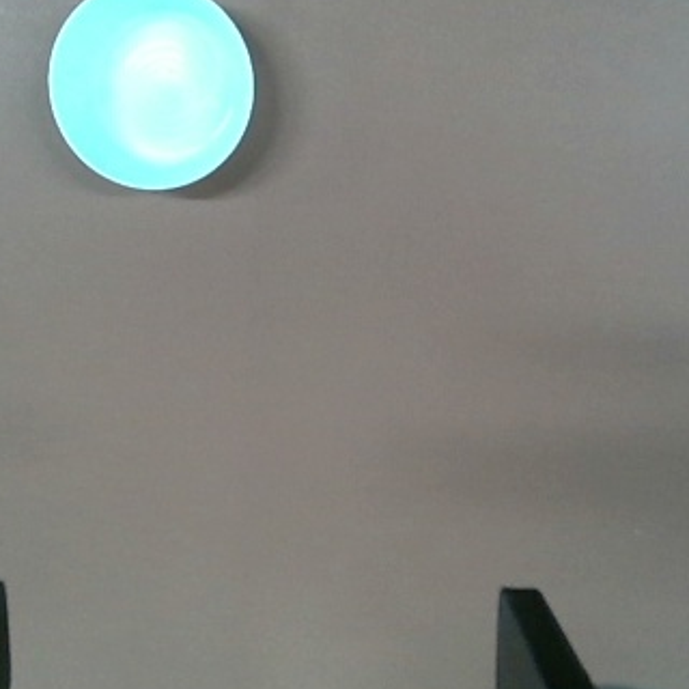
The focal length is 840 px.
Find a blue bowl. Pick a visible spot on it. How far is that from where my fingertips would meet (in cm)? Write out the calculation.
Where the fingertips would meet: at (260, 606), depth ≈ 16.4 cm
Blue bowl: at (149, 74), depth ≈ 50.7 cm
Ahead = object depth - fingertip depth = 50.7 - 16.4 = 34.3 cm
Right of the fingertips ≈ -9.0 cm
Down from the fingertips ≈ -19.9 cm
Straight-line distance = √(ahead² + right² + down²) = √(34.3² + (-9.0)² + (-19.9)²) = 40.7 cm
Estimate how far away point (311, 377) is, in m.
0.551
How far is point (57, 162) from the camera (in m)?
0.530
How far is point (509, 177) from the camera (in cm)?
52.1
